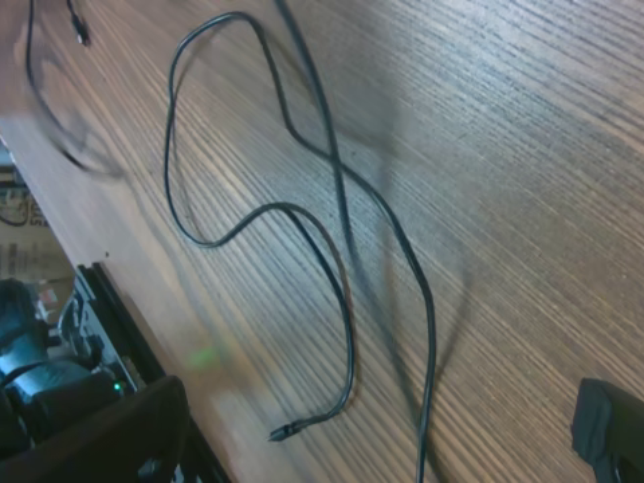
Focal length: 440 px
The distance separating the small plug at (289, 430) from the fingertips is 20.7 cm.
